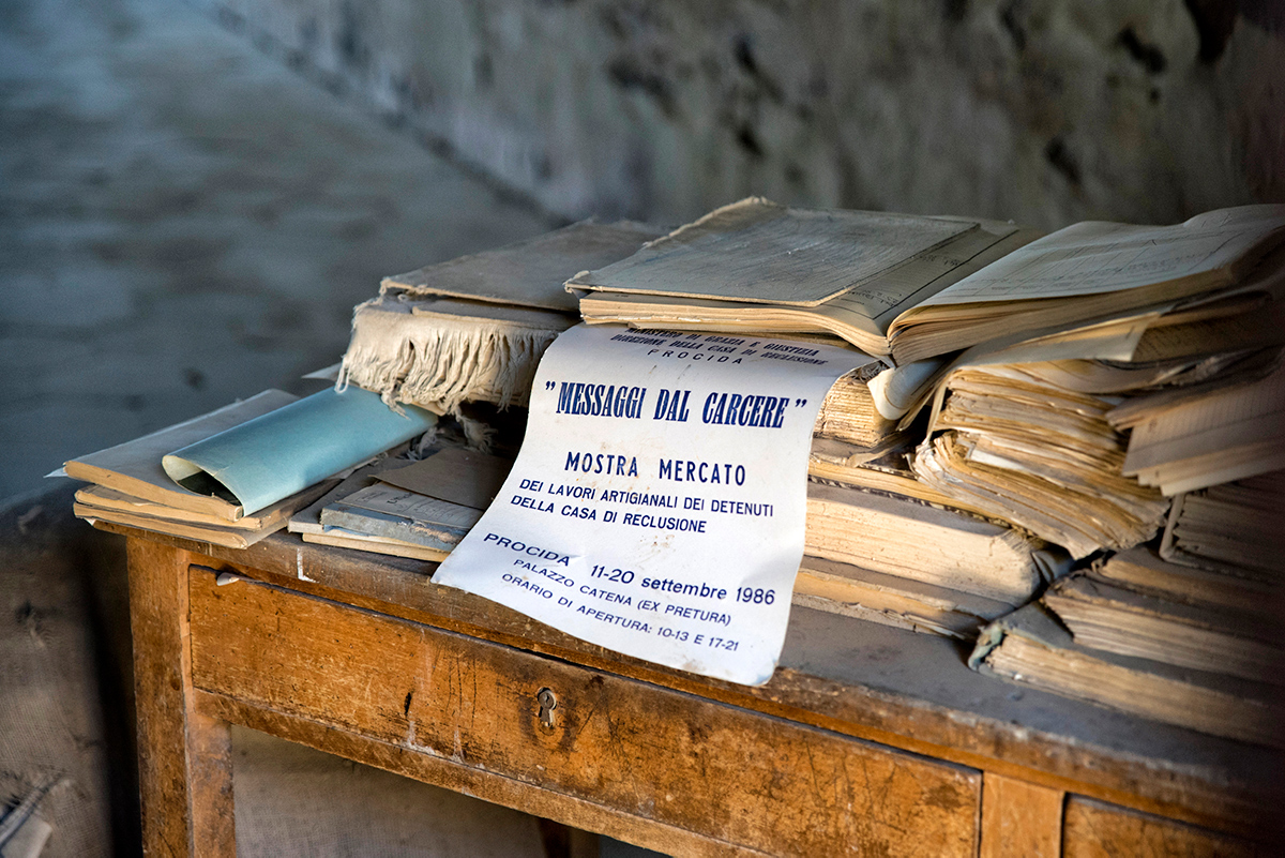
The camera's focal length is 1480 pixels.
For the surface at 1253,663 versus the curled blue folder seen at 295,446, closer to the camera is the surface at 1253,663.
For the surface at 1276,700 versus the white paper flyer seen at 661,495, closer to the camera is the surface at 1276,700.
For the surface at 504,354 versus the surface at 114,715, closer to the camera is the surface at 504,354.
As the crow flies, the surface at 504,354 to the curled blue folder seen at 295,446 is 16.2 cm.
